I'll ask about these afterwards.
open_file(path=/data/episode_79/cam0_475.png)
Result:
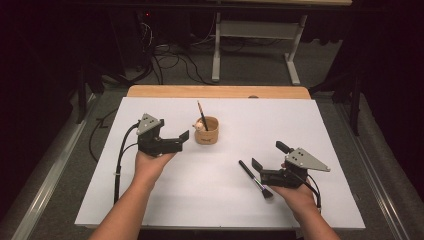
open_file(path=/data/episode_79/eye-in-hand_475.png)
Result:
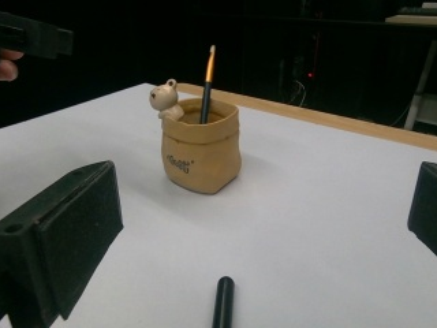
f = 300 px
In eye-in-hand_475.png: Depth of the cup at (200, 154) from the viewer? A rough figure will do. Maybe 28 cm.
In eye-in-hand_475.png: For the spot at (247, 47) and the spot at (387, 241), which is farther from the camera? My answer is the spot at (247, 47).
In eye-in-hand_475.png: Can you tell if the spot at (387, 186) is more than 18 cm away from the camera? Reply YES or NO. YES
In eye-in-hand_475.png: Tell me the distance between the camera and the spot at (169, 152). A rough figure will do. Roughly 30 cm from the viewpoint.
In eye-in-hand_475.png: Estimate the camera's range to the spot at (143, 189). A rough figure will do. Roughly 32 cm.
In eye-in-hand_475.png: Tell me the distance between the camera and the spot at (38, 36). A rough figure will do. About 21 cm.
